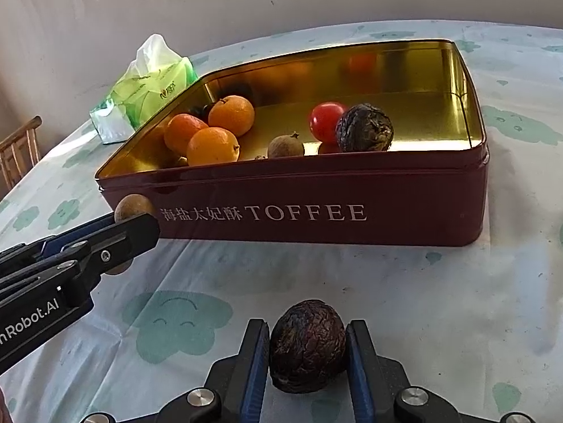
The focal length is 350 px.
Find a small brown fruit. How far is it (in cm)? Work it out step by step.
Location: (281, 145)
Endpoints: (267, 146), (303, 144)
Size in the image = √((303 − 267)² + (146 − 144)²) = 36 px
Real size ≈ 2.3 cm
Distance from the camera = focal length × real size / size in the image = 350 × 2.3 / 36 = 22.4 cm
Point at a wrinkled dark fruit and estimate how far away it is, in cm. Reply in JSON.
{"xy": [307, 356], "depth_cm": 10.5}
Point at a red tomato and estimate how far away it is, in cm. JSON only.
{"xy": [323, 119], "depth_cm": 22.9}
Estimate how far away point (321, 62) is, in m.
0.276
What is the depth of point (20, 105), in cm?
166.6
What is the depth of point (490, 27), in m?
0.401
